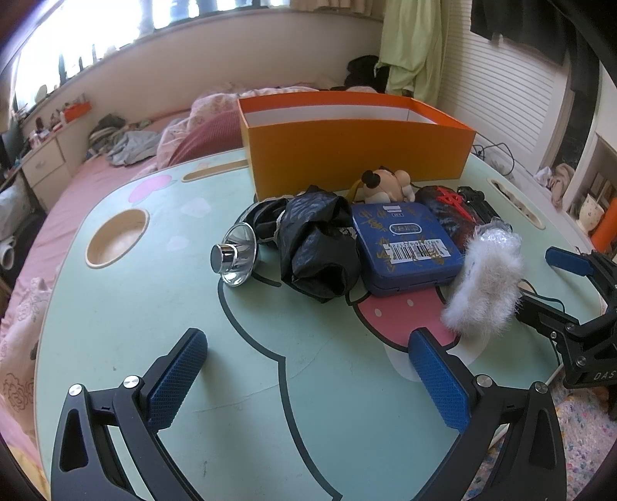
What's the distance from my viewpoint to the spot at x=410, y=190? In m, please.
0.161 metres

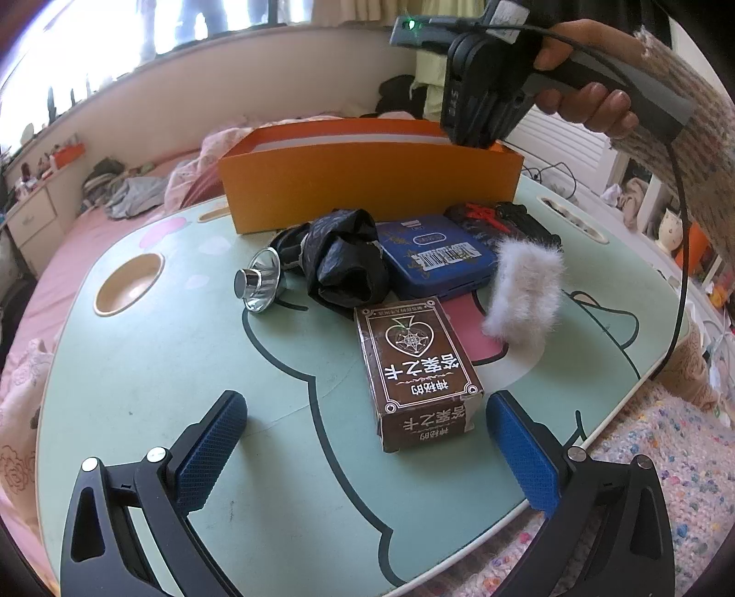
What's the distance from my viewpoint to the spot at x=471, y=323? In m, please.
0.147 metres

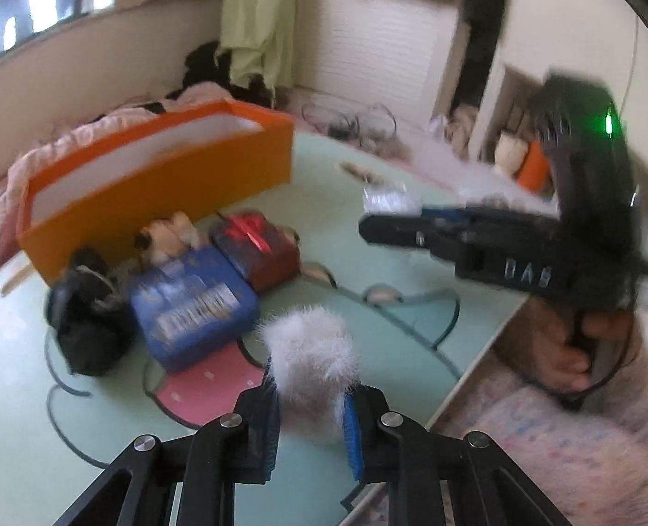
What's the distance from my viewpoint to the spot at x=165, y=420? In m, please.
0.111 metres

